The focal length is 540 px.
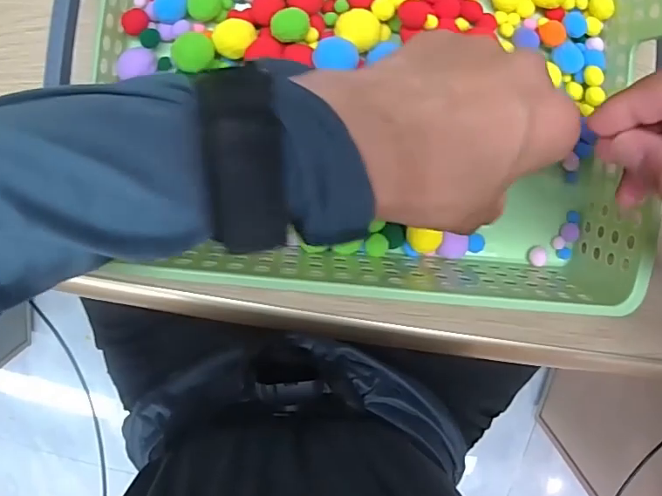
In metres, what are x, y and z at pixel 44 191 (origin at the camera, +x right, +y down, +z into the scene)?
(-0.088, -0.018, 0.147)

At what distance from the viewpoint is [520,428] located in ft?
3.93

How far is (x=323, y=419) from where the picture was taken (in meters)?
0.42

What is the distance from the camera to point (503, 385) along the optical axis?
570 millimetres

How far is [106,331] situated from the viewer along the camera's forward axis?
1.849 ft

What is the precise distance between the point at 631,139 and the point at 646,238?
9.2 cm

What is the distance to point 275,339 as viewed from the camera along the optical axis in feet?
1.53

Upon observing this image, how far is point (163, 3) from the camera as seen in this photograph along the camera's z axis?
294 mm

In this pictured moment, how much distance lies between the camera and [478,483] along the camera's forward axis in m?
1.21

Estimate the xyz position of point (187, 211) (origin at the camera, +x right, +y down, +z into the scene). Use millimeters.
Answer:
(-45, -12, 164)

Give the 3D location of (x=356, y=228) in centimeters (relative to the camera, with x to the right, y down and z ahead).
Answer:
(0.9, -0.7, 18.6)

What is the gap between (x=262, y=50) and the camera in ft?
0.95

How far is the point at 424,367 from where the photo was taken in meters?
0.53
